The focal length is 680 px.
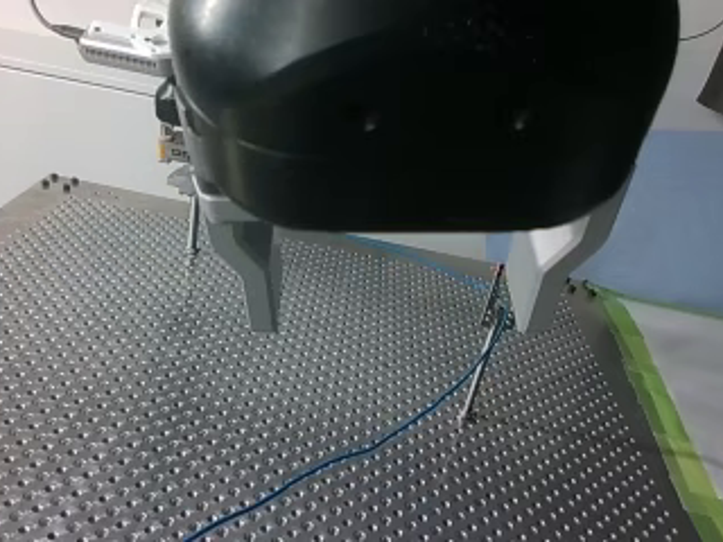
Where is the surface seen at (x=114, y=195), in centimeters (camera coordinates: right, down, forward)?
(-35.5, -10.9, 98.4)

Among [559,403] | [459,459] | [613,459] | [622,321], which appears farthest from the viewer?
[622,321]

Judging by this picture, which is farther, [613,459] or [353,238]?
[353,238]

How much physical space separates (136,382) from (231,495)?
16.1 cm

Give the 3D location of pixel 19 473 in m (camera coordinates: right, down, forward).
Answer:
(-0.254, 0.150, 0.501)

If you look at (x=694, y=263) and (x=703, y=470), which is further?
(x=694, y=263)

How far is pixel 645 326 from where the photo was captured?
949mm

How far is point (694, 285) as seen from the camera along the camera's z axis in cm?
116.6

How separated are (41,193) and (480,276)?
624 mm

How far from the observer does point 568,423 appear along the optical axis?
69.9cm

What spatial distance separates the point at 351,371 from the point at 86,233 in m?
0.400

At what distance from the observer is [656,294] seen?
1163 millimetres

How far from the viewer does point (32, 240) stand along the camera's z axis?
2.684 feet

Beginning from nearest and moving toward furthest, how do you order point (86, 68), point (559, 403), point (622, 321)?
point (559, 403)
point (622, 321)
point (86, 68)

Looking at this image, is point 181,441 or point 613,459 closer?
point 181,441

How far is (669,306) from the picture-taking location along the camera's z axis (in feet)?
3.425

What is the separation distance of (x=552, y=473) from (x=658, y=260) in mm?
705

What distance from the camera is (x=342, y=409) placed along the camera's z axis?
64.5 cm

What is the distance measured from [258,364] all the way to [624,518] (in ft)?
1.185

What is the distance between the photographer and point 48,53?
1469mm

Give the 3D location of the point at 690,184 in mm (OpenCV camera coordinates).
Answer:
(612, -161, 1305)

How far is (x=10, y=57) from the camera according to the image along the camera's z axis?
4.600 ft

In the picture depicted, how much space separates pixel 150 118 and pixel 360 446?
1041mm
